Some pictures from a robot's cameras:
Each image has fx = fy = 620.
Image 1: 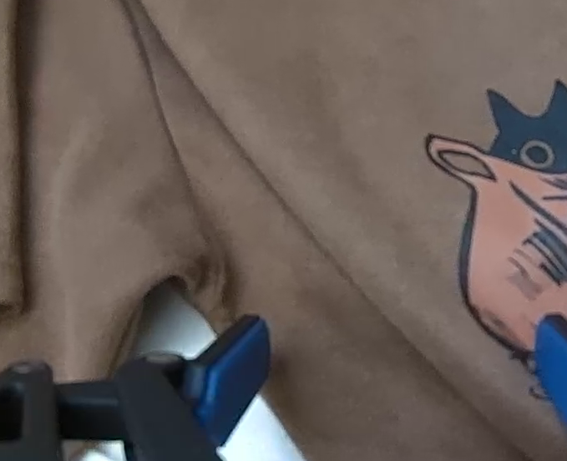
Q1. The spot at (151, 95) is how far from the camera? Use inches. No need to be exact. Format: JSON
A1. {"result_in": 8}

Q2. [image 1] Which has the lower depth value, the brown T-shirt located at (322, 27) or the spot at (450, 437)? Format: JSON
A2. {"result": "spot at (450, 437)"}

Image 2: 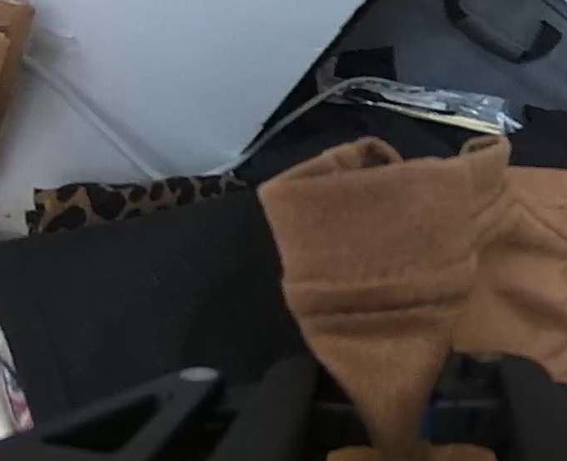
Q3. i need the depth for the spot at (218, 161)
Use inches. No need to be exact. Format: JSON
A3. {"result_in": 17}

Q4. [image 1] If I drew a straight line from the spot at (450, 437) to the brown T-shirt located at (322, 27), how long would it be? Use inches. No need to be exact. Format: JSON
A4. {"result_in": 5}

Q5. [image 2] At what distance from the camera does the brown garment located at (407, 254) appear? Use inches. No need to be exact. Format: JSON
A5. {"result_in": 4}

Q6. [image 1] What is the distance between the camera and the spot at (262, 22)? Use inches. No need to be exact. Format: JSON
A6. {"result_in": 8}

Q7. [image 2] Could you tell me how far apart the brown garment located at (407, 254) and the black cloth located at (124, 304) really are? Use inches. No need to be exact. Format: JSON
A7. {"result_in": 10}

